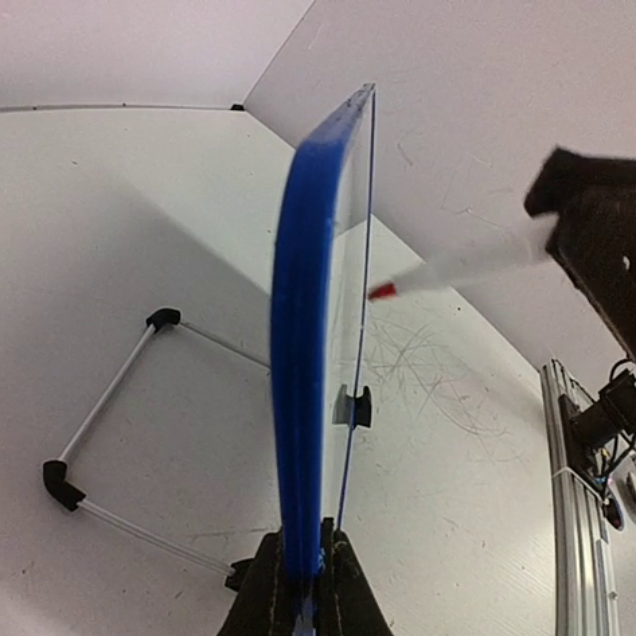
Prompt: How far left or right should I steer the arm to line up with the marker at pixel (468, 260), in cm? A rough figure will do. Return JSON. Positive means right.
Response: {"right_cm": 3}

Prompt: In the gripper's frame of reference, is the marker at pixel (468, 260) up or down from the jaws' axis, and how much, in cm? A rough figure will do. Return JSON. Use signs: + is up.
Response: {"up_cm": 6}

